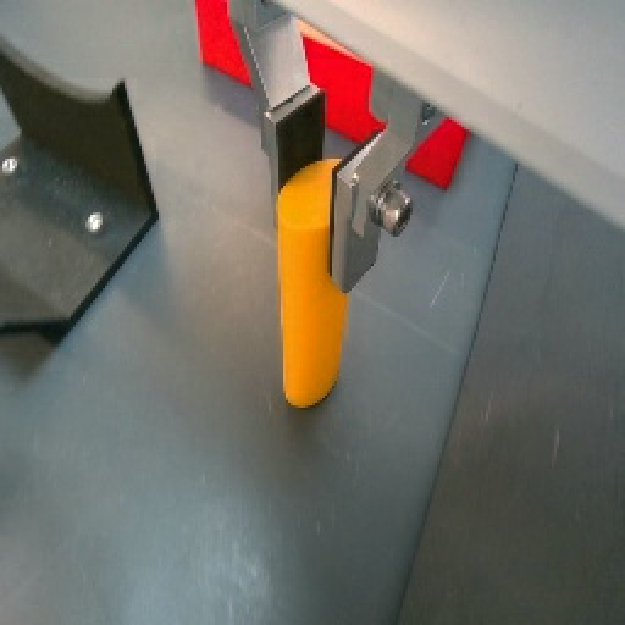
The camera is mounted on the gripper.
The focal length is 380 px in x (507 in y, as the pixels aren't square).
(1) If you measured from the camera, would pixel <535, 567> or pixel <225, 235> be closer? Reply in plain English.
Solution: Pixel <535, 567> is closer to the camera.
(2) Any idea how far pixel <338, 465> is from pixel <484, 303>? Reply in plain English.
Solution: ~11.9 cm
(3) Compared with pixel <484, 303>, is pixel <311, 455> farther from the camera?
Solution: Nope.
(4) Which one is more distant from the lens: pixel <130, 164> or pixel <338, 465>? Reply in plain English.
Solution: Pixel <130, 164> is further away.
